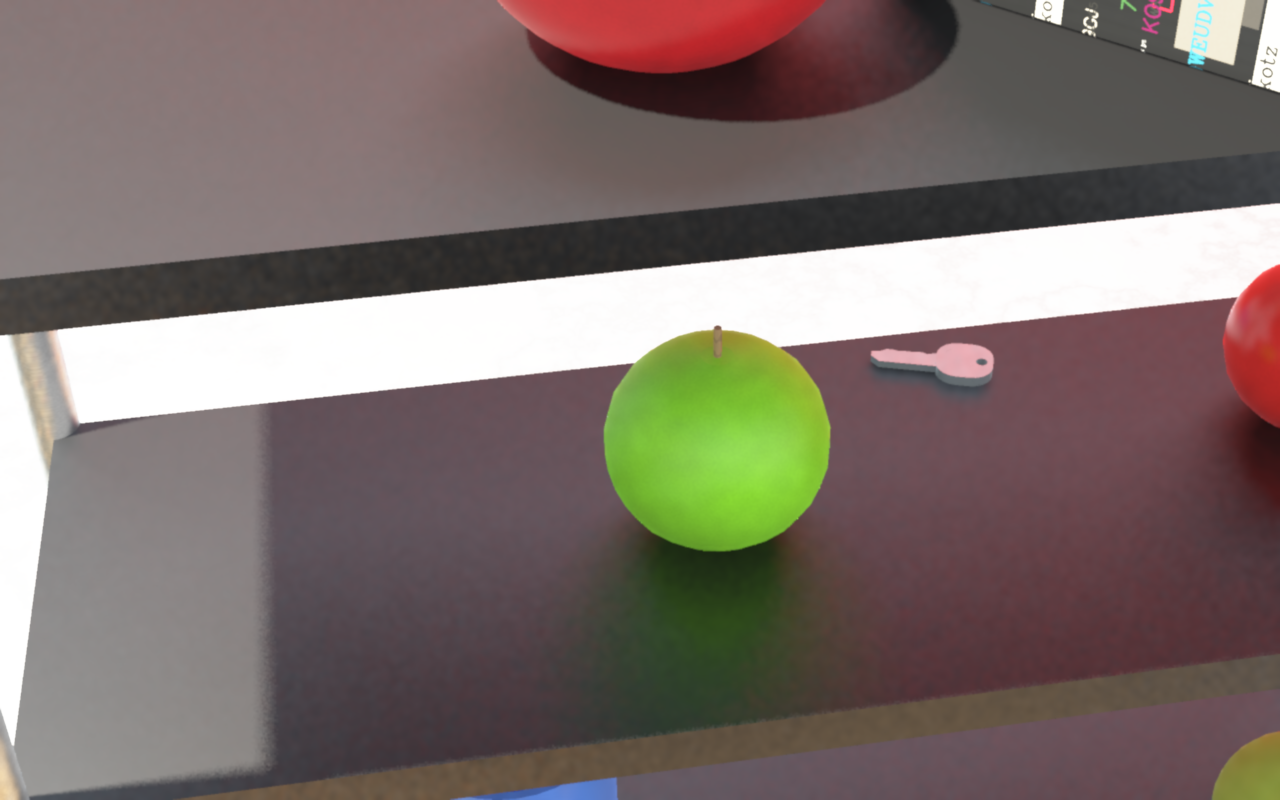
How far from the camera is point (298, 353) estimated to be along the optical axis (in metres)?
2.33

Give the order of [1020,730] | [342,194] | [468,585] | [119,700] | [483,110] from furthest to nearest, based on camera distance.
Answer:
[1020,730] → [468,585] → [119,700] → [483,110] → [342,194]

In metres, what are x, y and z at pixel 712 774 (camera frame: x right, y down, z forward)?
(0.028, 0.145, 0.751)

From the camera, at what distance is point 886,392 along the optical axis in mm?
663

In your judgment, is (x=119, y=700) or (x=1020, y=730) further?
(x=1020, y=730)

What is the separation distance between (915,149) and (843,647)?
17.1cm

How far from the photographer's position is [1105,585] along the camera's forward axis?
0.58 meters

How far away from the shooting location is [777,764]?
75.5cm

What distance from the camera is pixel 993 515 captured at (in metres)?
0.61

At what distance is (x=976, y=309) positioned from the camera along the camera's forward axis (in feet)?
7.80

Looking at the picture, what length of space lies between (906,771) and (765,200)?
372mm

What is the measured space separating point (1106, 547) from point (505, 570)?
0.19 meters

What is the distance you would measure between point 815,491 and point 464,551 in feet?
0.36

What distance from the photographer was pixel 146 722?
1.794 ft

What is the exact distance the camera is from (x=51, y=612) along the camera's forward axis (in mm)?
583

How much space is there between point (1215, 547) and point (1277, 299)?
0.08 m

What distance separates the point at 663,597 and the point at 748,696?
48 mm

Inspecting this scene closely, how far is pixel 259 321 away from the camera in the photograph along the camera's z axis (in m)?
2.38

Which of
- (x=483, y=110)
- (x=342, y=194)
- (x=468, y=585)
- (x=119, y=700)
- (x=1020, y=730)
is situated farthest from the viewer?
(x=1020, y=730)

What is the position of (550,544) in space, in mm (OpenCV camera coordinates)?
(-28, 45, 604)

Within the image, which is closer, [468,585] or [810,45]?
[810,45]

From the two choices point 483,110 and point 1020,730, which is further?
point 1020,730

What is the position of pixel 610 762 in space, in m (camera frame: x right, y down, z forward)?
(-0.008, 0.102, 0.543)
